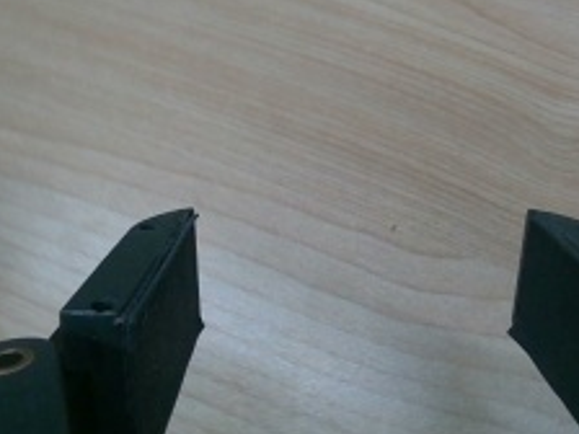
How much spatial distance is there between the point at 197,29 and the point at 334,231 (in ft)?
0.287

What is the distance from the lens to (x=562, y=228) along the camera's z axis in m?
0.089

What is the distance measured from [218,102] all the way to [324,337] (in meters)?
0.080

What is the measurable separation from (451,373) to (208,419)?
0.189ft

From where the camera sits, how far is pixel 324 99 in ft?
0.564

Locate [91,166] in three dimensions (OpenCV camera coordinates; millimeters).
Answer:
(-57, -15, 164)

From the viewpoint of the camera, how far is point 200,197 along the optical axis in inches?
6.20

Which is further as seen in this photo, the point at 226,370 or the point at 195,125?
the point at 195,125

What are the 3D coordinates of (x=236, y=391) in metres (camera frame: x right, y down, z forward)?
(-0.012, 0.041, 0.132)

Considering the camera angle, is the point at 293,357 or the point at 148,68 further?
the point at 148,68

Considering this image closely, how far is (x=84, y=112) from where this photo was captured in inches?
6.83

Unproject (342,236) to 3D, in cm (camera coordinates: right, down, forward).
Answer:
(1.4, 0.5, 15.0)

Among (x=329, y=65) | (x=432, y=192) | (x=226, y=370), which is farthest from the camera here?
(x=329, y=65)

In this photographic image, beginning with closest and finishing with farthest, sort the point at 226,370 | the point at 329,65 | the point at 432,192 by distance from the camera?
the point at 226,370 → the point at 432,192 → the point at 329,65

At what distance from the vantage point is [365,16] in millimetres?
188

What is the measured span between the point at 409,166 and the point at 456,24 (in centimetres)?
6.0

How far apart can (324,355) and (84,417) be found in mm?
73

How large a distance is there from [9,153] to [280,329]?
9.7 cm

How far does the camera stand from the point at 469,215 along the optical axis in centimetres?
15.2

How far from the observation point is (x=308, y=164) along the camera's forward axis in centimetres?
16.1

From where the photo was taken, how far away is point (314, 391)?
0.432 feet

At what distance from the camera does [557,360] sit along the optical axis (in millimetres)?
88

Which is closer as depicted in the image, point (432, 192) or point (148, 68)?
point (432, 192)
